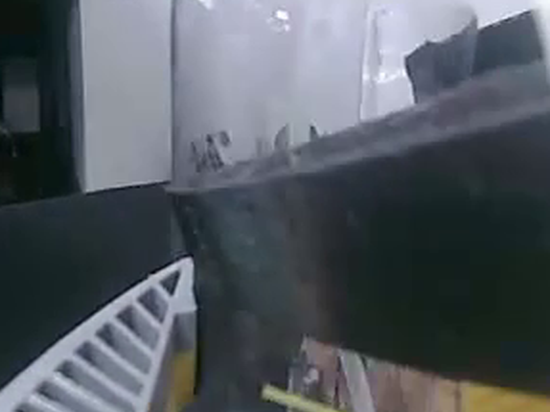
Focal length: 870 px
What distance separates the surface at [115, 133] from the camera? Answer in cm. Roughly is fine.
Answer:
~178 centimetres.
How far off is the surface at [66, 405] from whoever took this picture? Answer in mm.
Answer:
~99 millimetres.
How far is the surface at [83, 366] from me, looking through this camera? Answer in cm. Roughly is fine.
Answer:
~10 centimetres.
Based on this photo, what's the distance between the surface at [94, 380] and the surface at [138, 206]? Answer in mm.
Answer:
~408 millimetres.
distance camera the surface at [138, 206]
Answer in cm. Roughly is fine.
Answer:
~51 centimetres.
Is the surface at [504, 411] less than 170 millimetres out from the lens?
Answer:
Yep.
